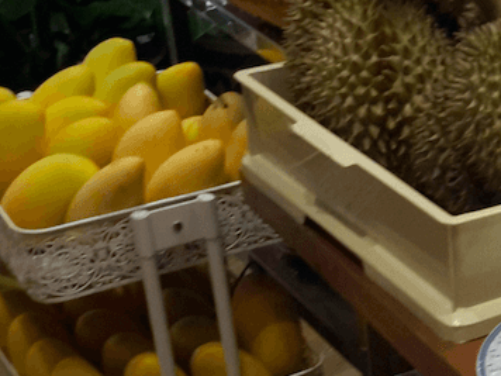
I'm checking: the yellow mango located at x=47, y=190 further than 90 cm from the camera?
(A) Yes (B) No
(A) Yes
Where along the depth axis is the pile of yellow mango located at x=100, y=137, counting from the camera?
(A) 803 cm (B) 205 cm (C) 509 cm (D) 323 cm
(B) 205 cm
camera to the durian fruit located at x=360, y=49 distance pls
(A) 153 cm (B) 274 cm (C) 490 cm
(A) 153 cm
